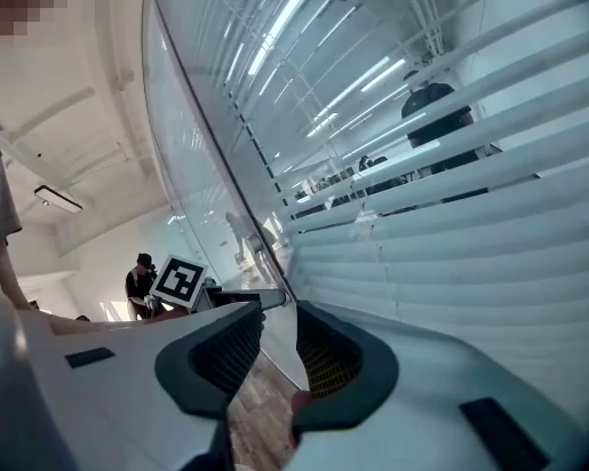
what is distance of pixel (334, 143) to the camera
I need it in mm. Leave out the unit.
136
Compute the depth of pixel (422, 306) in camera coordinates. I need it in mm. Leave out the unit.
142
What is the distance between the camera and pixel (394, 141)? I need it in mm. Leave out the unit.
102
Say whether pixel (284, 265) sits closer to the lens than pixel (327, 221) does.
No.
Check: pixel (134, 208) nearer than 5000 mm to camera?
Yes.
